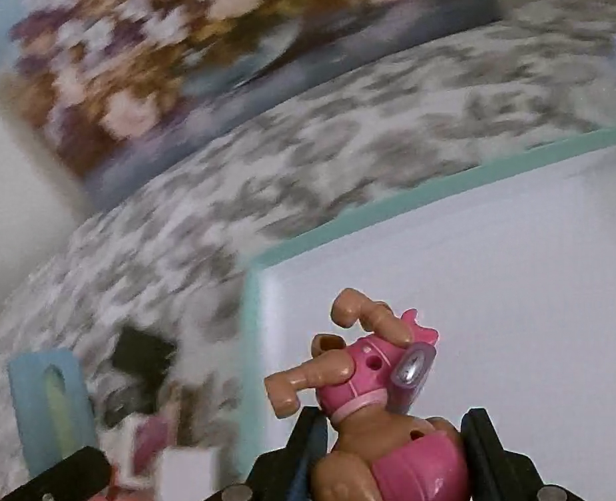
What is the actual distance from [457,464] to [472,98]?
294 mm

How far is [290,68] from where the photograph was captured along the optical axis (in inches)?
16.78

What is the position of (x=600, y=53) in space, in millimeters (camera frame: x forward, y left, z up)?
(261, -238, 186)

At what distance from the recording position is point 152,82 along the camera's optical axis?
44.2 cm

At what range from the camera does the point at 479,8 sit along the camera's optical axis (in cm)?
35.0

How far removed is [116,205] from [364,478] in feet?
1.908

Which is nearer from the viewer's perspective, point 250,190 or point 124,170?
point 250,190

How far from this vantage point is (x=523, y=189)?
21.8 cm

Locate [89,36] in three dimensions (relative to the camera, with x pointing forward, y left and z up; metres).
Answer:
(0.395, 0.273, 0.262)

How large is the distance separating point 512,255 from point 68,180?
2.239ft

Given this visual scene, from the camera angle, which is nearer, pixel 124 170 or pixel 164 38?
pixel 164 38

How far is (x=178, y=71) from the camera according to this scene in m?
0.432

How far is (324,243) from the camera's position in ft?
0.841

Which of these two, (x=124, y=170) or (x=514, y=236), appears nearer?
(x=514, y=236)

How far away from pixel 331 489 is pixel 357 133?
30.2cm

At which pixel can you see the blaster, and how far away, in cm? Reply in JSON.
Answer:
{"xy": [49, 400], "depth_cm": 14.3}

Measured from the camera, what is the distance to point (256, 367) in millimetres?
230

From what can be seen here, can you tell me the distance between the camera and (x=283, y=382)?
109mm
